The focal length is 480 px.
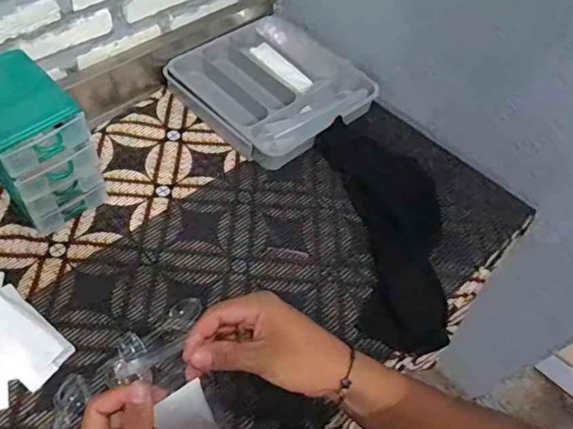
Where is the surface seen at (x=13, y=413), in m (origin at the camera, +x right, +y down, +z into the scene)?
(-0.364, 0.266, 0.599)

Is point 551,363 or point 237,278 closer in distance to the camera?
point 237,278

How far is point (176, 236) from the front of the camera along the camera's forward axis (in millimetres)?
798

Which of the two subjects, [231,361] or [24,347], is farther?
[24,347]

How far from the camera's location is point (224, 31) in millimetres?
1098

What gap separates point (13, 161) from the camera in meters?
0.642

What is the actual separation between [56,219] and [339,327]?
1.632 ft

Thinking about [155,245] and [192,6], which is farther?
[192,6]

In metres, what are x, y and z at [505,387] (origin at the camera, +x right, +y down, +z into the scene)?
(0.647, 0.516, 1.493)

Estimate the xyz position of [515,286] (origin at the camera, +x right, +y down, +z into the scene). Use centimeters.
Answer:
(57.4, 18.4, 127.5)

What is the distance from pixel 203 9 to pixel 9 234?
24.41 inches

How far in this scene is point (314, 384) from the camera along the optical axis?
0.383 meters

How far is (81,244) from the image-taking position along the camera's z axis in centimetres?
76.5

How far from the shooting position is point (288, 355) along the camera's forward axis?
38.0 cm

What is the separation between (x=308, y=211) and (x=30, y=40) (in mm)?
566

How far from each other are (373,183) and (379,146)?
3.58 inches

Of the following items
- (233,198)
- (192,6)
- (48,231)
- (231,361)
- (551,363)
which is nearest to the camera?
(231,361)

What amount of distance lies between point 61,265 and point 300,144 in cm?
48.1

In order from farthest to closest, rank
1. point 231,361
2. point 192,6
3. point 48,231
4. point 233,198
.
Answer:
point 192,6 > point 233,198 > point 48,231 > point 231,361

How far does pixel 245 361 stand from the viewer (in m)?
0.376

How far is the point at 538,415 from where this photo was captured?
1.472 metres

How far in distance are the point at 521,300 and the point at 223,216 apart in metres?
0.870

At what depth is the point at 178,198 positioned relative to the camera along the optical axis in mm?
850
